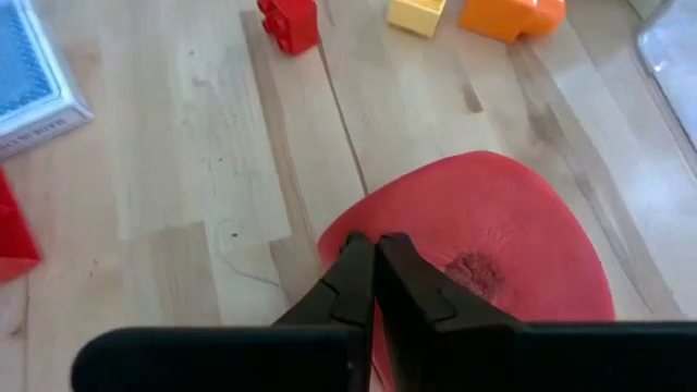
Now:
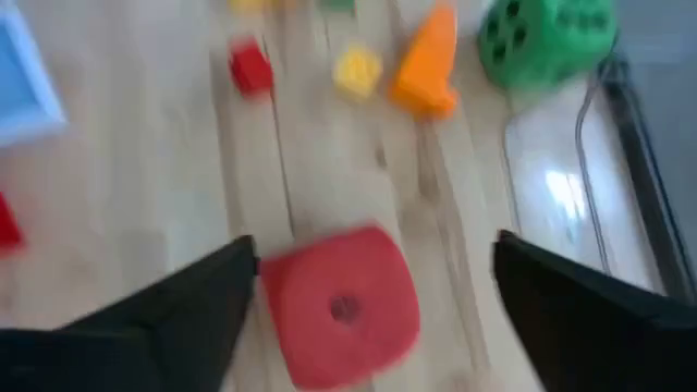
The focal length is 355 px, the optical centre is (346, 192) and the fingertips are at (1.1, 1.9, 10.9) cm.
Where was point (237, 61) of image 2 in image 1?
[270, 12]
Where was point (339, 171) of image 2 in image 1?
[418, 122]
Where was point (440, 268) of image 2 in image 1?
[595, 231]
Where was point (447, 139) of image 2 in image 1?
[555, 61]
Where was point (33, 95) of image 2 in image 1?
[43, 82]
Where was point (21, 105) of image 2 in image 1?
[27, 96]
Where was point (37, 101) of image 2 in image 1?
[50, 90]
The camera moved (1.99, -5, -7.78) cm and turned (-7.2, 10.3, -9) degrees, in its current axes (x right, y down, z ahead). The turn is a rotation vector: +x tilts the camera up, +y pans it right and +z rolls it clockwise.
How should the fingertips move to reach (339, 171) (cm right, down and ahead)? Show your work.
In image 1: (418, 122)
Lens distortion: small
With the camera's turn undone = (418, 122) rotated by (7.2, -10.3, 9) degrees = (368, 84)
Shift in y = 84 − 171 = -87 px
Pixels from centre = 84 − 192 = -108 px
Depth = (focal length × move down − pixels from centre × move ahead) ÷ shift = (355 × (-5) − (-108) × (-7.78)) ÷ (-87) = (-1775 − 840.24) ÷ (-87) = -2615.24 ÷ (-87) = 30.1 cm
Right of the camera = (x − centre x) × depth ÷ focal length = (339 − 346) × 30.1 ÷ 355 = -0.6 cm
Down from the camera = (y − centre y) × depth ÷ focal length = (171 − 192) × 30.1 ÷ 355 = -1.8 cm
Offset = (right, down, depth) − fingertips = (-0.6, -1.8, 30.1) − (1.1, 1.9, 10.9) = (-1.7, -3.7, 19.2) cm
Would closing now pinch that exact spot? no
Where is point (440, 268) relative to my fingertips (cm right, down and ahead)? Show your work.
In image 1: (595, 231)
Lens distortion: small
With the camera's turn undone = (595, 231) rotated by (7.2, -10.3, 9) degrees = (503, 214)
Shift in x = 503 − 440 = 63 px
Pixels from centre = 503 − 346 = 157 px
Depth = (focal length × move right − pixels from centre × move ahead) ÷ shift = (355 × 1.99 − 157 × (-7.78)) ÷ 63 = (706.45 − (-1221.46)) ÷ 63 = 1927.91 ÷ 63 = 30.6 cm
Right of the camera = (x − centre x) × depth ÷ focal length = (440 − 346) × 30.6 ÷ 355 = 8.1 cm
Down from the camera = (y − centre y) × depth ÷ focal length = (268 − 192) × 30.6 ÷ 355 = 6.6 cm
Offset = (right, down, depth) − fingertips = (8.1, 6.6, 30.6) − (1.1, 1.9, 10.9) = (7.0, 4.7, 19.7) cm
Would closing now pinch that exact spot? no
